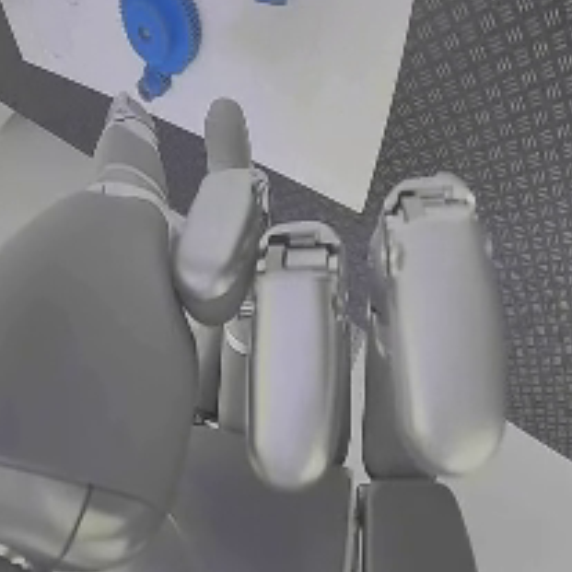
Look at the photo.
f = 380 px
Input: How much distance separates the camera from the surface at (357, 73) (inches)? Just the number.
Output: 7.0
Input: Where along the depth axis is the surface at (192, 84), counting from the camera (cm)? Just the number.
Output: 23.3
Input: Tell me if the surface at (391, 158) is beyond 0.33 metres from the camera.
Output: No
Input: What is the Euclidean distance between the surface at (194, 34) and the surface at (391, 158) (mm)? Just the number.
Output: 126
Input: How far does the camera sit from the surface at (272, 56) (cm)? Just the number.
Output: 19.1
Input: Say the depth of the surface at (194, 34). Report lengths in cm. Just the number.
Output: 19.6
